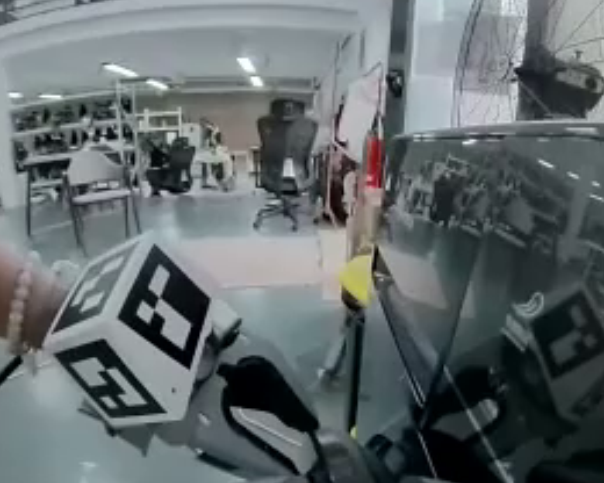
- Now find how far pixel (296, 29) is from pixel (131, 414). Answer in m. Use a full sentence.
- The direct distance between pixel (131, 414) and pixel (296, 29) works out to 5.24 meters.
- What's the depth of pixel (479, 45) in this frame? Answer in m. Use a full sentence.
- The photo places pixel (479, 45) at a depth of 1.57 meters.
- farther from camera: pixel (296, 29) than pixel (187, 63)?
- No
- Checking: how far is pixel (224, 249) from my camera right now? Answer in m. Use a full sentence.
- From the lens, pixel (224, 249) is about 2.66 meters away.
